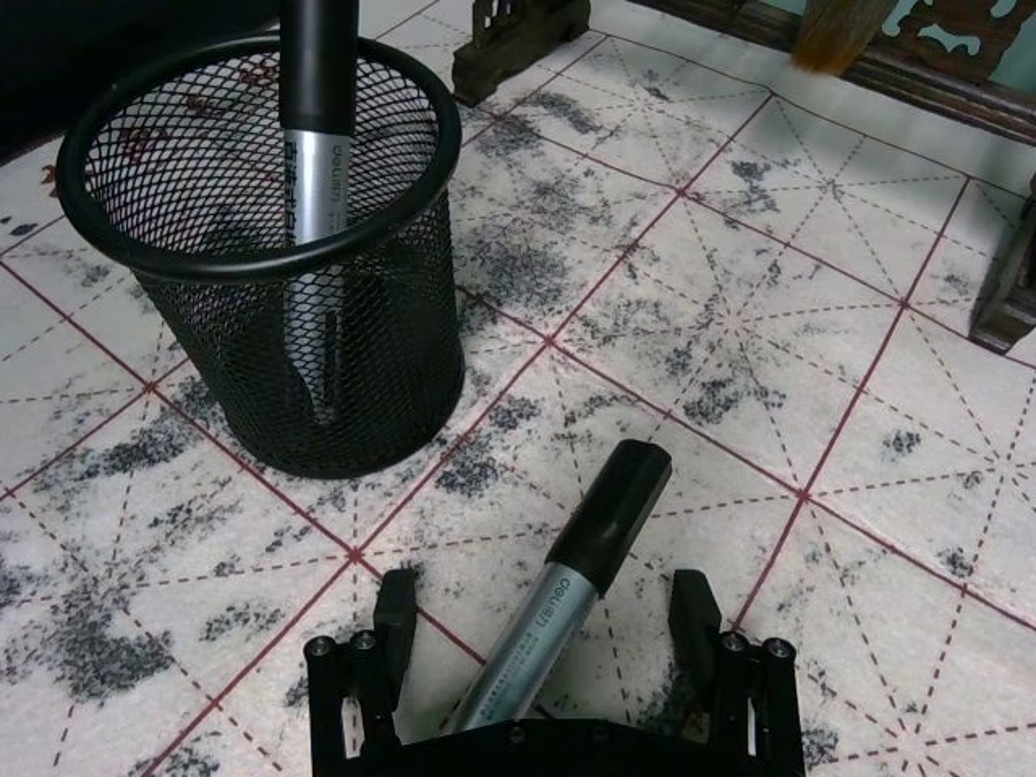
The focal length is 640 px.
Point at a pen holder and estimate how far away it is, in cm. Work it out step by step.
Location: (374, 373)
Opposite edges: (179, 52), (454, 408)
Size in the image = √((454 − 179)² + (408 − 52)²) = 450 px
Actual size ≈ 12.7 cm
Distance from the camera = focal length × actual size / size in the image = 640 × 12.7 / 450 = 18.1 cm
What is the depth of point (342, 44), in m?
0.146
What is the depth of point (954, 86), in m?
0.229
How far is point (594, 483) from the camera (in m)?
0.191
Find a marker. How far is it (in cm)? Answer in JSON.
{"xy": [559, 607], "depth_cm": 16.9}
